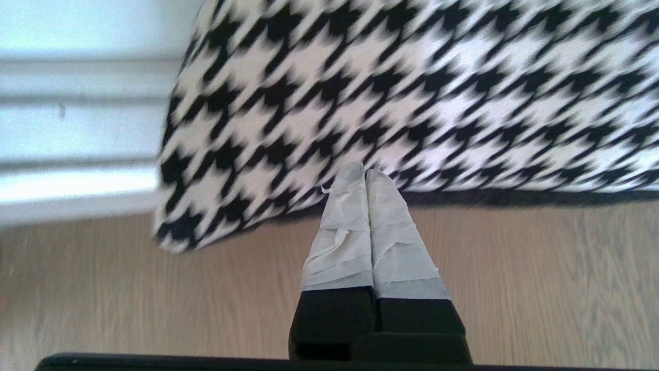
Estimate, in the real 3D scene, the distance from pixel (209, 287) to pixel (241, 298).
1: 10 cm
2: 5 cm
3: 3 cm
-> 3
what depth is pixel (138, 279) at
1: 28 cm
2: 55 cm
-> 1
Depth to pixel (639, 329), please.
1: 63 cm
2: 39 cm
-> 2
